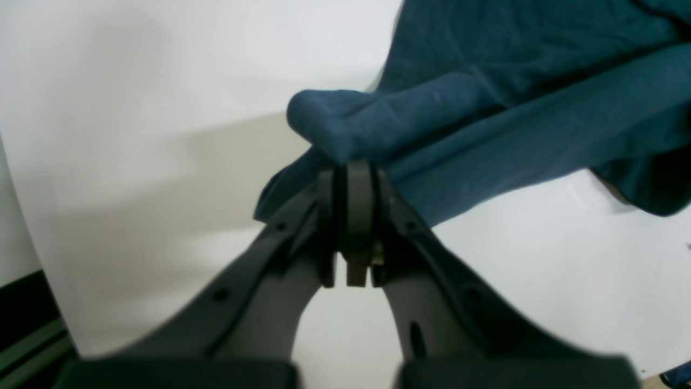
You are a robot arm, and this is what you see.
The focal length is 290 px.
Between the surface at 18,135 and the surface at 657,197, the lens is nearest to the surface at 657,197.
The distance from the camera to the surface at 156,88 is 9 inches.
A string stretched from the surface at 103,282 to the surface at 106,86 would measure 7 inches.
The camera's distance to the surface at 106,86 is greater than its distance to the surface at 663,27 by 3 inches.
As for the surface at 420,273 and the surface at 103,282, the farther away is the surface at 103,282.
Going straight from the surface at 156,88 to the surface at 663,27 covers 13 inches.
